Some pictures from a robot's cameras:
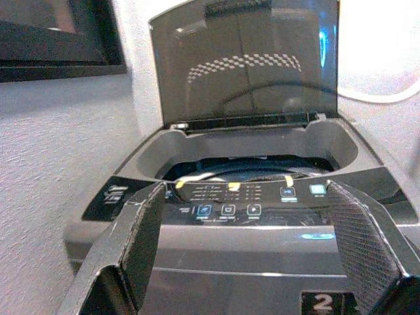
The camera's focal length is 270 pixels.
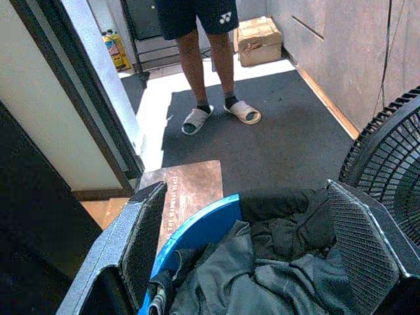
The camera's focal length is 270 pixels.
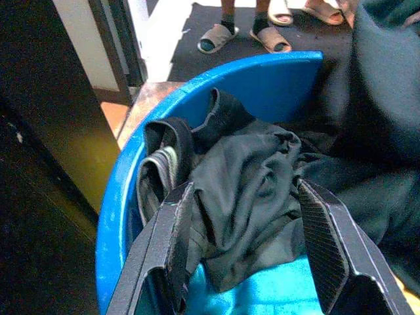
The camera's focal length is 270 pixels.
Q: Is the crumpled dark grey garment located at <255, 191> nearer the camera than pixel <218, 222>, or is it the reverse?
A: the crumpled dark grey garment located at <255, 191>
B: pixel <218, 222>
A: B
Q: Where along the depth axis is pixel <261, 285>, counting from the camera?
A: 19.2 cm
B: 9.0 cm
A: A
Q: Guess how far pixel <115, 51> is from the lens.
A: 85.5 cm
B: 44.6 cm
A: A
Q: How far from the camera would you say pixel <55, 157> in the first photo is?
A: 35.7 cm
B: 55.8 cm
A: B
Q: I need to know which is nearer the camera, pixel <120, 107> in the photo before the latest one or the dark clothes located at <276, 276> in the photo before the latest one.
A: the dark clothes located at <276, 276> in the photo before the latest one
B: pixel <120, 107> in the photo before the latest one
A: A
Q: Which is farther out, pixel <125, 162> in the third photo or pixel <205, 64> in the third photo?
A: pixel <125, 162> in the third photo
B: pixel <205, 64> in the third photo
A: B
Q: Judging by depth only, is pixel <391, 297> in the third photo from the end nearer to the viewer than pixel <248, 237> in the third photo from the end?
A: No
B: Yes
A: B
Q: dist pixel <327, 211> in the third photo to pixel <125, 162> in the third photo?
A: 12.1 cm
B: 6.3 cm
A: A
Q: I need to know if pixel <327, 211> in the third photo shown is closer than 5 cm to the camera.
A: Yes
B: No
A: B
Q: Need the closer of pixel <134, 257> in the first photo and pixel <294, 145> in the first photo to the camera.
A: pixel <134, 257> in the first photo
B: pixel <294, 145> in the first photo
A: A
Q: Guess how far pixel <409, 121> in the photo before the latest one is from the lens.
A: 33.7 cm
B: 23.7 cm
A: A
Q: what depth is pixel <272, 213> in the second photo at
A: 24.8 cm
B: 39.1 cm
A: B
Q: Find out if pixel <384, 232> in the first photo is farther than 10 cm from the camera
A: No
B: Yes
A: A
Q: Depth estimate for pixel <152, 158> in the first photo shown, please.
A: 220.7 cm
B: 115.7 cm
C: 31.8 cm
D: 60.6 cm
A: D
